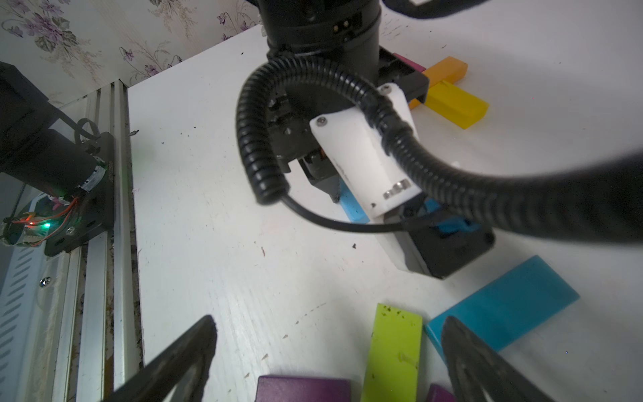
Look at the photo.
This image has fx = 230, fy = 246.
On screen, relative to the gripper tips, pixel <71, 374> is lower.
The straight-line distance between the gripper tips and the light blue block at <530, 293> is 14 cm.
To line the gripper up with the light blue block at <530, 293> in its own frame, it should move 13 cm right and 3 cm down.
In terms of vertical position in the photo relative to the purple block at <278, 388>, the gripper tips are further up.
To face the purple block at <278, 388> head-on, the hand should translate 3 cm left and 7 cm down.
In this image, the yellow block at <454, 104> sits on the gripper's right.
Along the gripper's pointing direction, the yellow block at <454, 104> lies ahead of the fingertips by 20 cm.
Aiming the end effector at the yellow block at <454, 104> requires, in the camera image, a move up.
